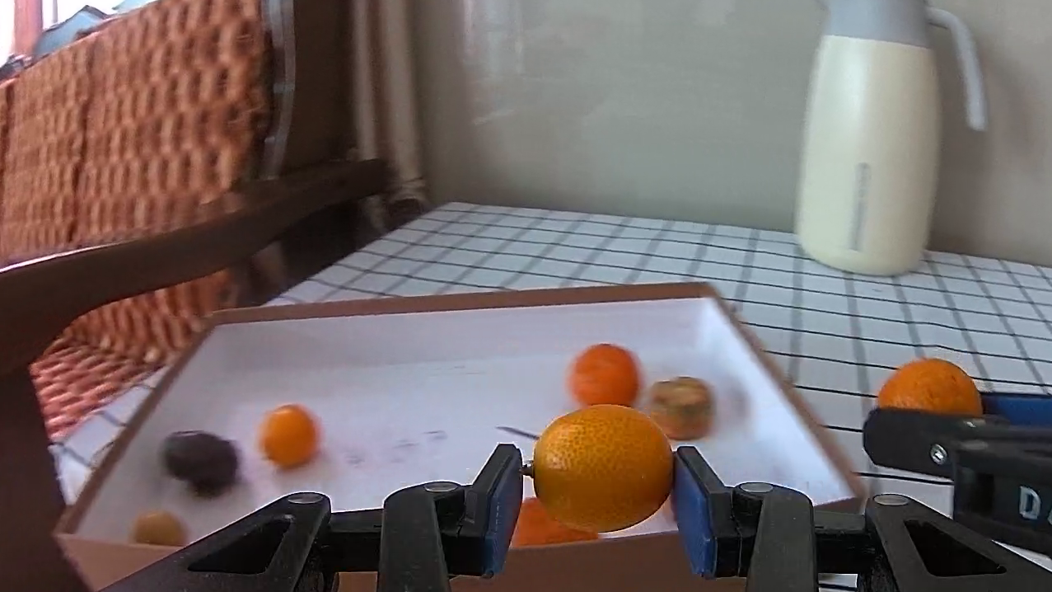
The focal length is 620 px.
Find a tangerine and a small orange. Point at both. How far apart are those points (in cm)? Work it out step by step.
Tangerine: pixel (605, 373), depth ≈ 32.2 cm
Small orange: pixel (929, 384), depth ≈ 17.6 cm
Offset in the image plane ≈ 10.3 cm
Depth offset = 32.2 − 17.6 = 14.6 cm
Straight-line distance = √(offset in the image plane² + depth offset²) = √(10.3² + 14.6²) = 17.9 cm
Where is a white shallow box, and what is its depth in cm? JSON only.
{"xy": [413, 388], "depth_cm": 35.5}
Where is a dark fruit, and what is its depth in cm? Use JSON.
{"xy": [202, 458], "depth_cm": 24.8}
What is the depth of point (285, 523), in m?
0.08
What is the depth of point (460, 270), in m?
0.54
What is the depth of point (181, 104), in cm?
61.8
